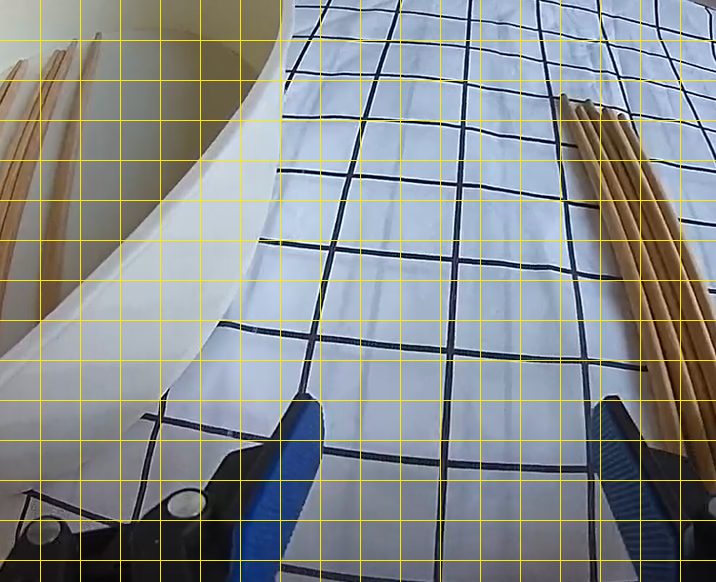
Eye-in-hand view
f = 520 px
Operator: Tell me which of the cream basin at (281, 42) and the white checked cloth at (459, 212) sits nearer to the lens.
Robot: cream basin
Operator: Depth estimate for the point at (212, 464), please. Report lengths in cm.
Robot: 15.3
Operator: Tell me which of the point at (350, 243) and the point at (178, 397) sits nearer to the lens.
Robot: point at (178, 397)
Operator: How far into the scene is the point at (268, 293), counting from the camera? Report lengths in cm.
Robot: 18.8
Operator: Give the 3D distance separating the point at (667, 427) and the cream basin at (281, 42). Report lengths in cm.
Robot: 17.3
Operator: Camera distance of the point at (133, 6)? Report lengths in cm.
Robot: 24.6
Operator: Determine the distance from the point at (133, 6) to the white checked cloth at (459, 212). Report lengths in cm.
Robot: 22.0
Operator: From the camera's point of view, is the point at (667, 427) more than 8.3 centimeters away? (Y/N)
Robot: Y
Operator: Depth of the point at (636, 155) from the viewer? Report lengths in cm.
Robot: 21.8
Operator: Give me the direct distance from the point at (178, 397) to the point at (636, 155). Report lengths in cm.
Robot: 22.4
